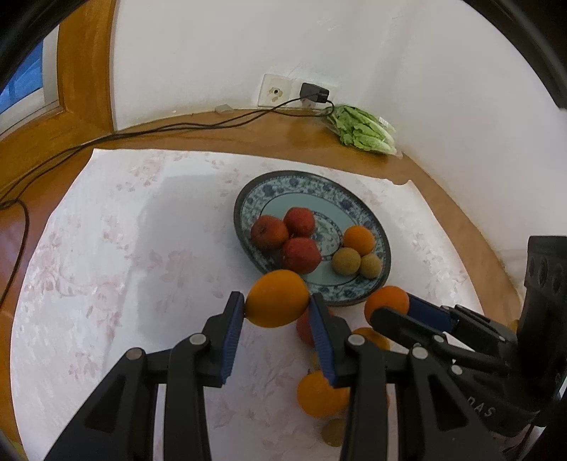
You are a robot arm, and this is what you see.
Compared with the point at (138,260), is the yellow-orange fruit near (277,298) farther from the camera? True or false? False
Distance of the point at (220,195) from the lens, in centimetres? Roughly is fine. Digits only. 23
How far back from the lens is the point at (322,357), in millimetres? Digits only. 81
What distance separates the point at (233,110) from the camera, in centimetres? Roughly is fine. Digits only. 41
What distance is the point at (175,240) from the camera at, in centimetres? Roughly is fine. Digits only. 18
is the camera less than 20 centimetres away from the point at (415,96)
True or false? False
